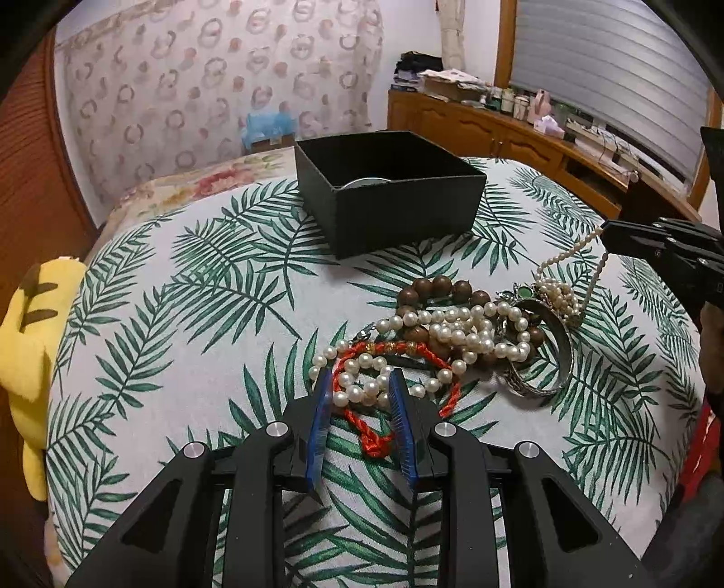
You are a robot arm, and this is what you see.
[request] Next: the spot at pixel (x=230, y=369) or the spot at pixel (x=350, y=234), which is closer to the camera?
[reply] The spot at pixel (x=230, y=369).
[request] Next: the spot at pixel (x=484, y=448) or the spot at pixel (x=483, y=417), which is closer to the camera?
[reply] The spot at pixel (x=484, y=448).
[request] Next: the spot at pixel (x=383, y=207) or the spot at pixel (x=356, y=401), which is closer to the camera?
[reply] The spot at pixel (x=356, y=401).
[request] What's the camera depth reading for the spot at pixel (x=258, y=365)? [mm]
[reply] 142 mm.
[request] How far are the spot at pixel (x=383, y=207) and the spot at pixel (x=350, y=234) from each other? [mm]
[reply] 29 mm.
